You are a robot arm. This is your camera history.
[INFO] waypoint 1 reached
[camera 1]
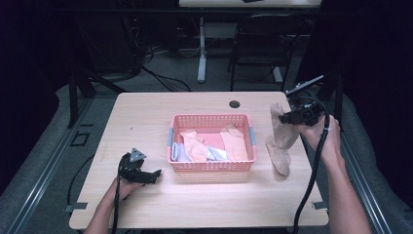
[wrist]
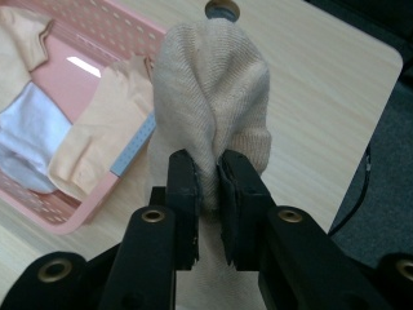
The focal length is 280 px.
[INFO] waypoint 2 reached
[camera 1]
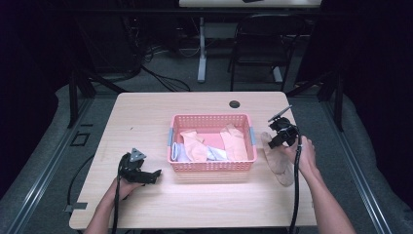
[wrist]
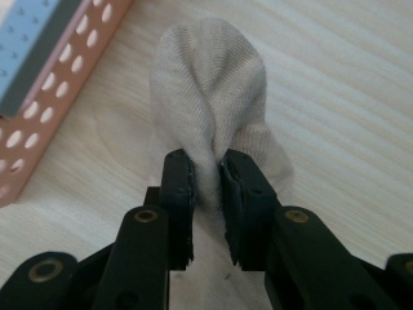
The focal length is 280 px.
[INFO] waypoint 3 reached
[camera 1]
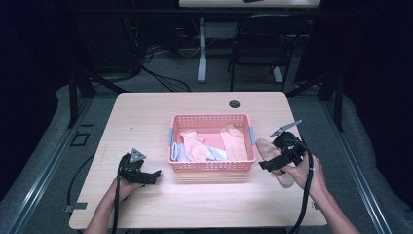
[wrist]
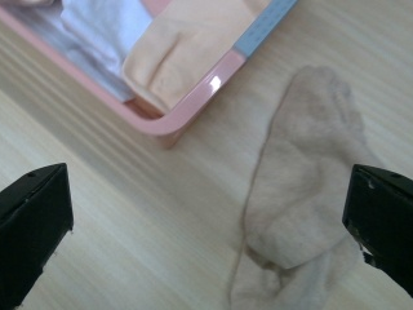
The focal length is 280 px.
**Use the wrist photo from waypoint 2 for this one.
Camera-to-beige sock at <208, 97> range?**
Somewhere near 4.3 in.

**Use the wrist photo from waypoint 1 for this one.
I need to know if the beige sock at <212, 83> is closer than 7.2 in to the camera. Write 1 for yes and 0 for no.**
1

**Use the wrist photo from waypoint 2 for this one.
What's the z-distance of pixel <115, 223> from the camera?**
The camera is 6.3 in from pixel <115, 223>.

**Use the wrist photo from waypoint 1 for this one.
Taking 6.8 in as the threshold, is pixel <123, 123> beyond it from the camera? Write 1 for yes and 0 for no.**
1

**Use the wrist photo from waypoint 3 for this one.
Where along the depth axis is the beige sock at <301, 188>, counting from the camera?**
Depth: 8.7 in.

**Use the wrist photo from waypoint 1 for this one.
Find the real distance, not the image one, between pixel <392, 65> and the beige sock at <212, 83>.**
That's roughly 15.8 in.

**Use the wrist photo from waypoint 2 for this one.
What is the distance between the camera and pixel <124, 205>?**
It's roughly 6.3 in from the lens.

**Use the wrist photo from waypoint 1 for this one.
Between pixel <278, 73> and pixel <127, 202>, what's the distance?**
I get 9.9 in.

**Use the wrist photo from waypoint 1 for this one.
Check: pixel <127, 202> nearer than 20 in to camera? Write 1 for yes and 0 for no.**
1

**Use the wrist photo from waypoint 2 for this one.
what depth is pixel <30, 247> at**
Close to 6.1 in.

